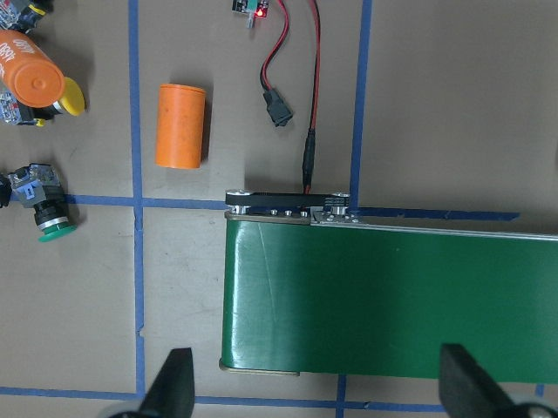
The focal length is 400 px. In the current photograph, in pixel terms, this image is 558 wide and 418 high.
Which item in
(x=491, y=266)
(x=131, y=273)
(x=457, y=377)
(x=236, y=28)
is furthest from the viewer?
(x=131, y=273)

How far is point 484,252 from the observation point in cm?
38.5

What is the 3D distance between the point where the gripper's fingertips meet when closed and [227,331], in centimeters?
25.4

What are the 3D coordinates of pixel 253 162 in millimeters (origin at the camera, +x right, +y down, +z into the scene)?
(-31, -53, 444)

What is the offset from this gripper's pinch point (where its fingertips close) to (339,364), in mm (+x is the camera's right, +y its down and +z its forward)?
(45, 95, 241)

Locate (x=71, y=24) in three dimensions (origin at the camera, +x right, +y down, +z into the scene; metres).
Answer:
(-0.220, -0.196, 0.423)

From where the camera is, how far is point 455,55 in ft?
1.397

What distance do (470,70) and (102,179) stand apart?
41.6cm

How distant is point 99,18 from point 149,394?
426 millimetres

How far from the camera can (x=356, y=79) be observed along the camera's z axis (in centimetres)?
42.9

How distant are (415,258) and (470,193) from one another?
12.2cm

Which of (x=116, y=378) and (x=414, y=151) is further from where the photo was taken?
(x=116, y=378)

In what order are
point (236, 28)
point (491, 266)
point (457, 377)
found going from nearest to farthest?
point (457, 377)
point (491, 266)
point (236, 28)

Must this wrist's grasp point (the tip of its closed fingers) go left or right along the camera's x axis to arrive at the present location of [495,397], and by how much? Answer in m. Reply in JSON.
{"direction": "right", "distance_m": 0.046}

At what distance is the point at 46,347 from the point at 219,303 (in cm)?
21.4

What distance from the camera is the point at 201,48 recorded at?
0.426 meters

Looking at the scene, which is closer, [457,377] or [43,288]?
[457,377]

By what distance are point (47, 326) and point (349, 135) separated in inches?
16.27

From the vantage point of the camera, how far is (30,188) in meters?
0.416

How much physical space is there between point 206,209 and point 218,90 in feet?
0.428

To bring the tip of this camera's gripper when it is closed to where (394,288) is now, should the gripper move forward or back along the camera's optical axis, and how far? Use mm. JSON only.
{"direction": "forward", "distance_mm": 231}

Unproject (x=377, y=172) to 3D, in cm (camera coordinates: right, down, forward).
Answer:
(10.5, -4.2, 44.5)

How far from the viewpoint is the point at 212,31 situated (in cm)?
42.3

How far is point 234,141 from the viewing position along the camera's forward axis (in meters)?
0.441

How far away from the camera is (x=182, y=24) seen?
422 mm

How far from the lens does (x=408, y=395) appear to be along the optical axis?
0.488 meters

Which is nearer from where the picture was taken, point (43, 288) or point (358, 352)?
point (358, 352)
